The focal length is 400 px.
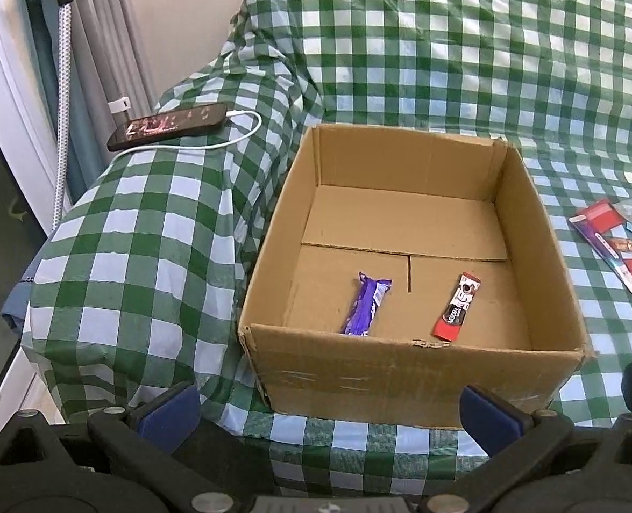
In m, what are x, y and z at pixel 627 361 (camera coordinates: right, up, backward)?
(0.379, -0.120, -0.364)

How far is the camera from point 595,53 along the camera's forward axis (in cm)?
58.3

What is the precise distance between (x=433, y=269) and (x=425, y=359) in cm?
20.5

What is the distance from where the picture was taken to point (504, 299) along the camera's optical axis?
1.395ft

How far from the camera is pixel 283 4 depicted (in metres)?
0.655

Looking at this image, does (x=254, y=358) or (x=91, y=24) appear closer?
(x=254, y=358)

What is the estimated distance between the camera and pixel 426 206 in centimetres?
55.4

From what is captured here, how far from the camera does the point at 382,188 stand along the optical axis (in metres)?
0.582

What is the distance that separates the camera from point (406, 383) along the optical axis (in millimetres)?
307

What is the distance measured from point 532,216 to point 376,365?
0.868 feet

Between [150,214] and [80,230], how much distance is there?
0.243 feet

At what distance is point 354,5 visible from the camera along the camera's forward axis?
64.7cm

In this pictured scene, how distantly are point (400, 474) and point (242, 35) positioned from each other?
0.796 metres

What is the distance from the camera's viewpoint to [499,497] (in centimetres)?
5.6

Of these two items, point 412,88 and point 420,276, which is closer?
point 420,276

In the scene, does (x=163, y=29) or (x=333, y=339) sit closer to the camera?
(x=333, y=339)

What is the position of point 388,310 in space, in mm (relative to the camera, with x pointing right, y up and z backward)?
(78, -59, -428)

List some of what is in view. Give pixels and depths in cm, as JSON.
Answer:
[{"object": "red-black bar", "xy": [457, 308], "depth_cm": 40.8}, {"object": "purple bar", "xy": [368, 304], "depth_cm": 39.8}, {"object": "phone", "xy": [169, 125], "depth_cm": 48.1}, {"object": "open cardboard box", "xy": [548, 253], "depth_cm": 35.7}]
